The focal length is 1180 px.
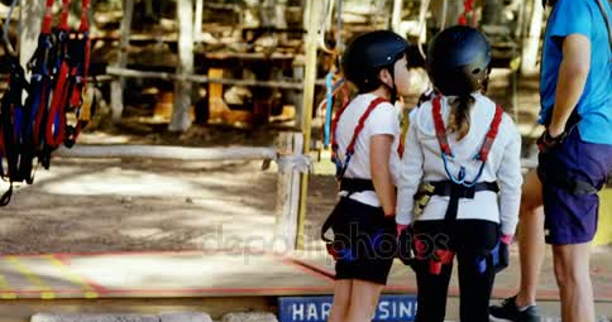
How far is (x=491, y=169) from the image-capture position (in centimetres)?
370

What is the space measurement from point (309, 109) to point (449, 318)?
159 cm

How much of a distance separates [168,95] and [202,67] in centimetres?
106

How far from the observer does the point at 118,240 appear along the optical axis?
756 centimetres

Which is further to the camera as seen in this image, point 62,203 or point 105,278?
point 62,203

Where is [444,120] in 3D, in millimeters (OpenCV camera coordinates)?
(437, -128, 3713)

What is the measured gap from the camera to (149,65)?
1760 centimetres

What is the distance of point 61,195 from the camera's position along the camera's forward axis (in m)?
9.69

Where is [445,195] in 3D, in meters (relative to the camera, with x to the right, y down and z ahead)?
(0.44, 0.11, 3.69)

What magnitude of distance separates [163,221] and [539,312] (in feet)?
14.1

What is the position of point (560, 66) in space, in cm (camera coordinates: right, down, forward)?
(82, -31, 378)

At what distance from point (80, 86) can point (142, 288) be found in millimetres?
945

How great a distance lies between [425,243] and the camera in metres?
3.70

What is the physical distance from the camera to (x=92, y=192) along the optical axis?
9.96m

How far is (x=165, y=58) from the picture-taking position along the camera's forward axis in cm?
1732

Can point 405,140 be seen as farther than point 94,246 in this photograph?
No

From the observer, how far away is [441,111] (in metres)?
3.73

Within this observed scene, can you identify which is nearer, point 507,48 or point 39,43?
point 39,43

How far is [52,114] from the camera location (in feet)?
16.0

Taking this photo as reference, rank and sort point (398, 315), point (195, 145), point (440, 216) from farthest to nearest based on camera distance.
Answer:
1. point (195, 145)
2. point (398, 315)
3. point (440, 216)

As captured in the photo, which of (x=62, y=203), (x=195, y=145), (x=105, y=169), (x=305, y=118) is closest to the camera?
(x=305, y=118)

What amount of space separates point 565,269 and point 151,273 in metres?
1.88

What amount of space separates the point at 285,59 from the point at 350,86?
11409mm
